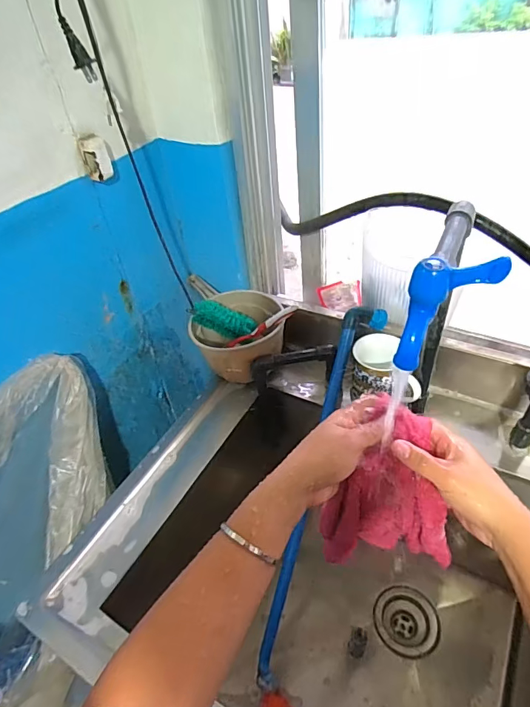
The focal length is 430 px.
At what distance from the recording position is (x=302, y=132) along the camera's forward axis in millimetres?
722

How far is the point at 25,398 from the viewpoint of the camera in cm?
67.5

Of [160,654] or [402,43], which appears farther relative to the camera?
[402,43]

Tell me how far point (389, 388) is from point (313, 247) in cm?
33.7

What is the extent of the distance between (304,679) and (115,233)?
85.6 cm

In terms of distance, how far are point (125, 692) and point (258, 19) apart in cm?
83.6

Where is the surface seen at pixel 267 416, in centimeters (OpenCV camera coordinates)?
(0.4, 11.7, 79.0)

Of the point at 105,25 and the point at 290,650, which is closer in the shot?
the point at 105,25

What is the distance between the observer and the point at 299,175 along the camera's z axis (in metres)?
0.78

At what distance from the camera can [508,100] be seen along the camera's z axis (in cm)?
64.9

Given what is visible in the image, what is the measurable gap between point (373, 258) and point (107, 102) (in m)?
0.45

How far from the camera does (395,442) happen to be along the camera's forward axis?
397 millimetres

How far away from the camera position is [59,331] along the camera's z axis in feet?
2.47

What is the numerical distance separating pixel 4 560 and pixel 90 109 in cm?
76.9

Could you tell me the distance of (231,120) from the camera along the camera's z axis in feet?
2.27

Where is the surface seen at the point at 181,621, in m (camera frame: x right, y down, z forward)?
(-0.062, 0.199, 0.316)

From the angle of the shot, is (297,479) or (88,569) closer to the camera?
(297,479)

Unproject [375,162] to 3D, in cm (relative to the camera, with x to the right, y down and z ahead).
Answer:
(19.4, -33.5, 75.0)

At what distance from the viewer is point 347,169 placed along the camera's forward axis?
757 mm

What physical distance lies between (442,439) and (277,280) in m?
0.64

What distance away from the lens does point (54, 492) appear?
0.72m

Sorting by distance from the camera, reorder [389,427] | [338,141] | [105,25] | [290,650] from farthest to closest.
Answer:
[290,650], [338,141], [105,25], [389,427]

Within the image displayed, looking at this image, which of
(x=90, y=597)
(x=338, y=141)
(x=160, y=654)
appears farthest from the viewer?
(x=338, y=141)
